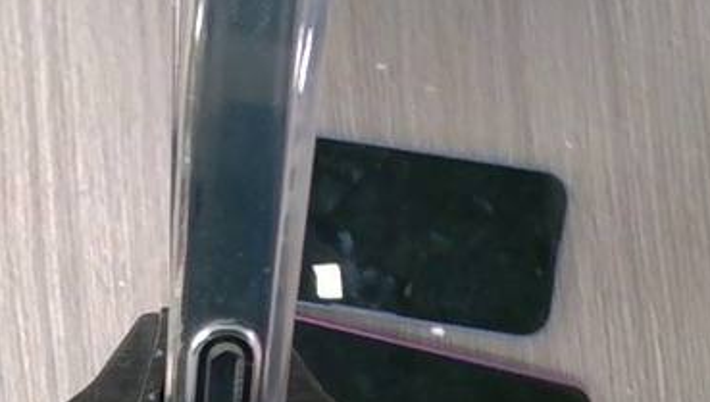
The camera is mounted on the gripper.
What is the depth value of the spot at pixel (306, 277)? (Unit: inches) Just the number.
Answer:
13.7
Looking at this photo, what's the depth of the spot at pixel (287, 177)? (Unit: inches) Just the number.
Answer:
2.7
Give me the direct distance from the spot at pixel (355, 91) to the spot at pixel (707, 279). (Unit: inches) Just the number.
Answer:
6.6
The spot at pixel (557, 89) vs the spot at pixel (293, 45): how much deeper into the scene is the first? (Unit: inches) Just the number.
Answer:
12.0
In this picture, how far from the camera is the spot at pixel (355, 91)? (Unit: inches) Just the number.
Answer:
14.2
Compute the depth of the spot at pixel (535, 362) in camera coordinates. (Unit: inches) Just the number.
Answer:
14.3
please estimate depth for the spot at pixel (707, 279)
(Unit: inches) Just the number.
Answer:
14.7
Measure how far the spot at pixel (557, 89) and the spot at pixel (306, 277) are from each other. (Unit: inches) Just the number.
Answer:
5.2
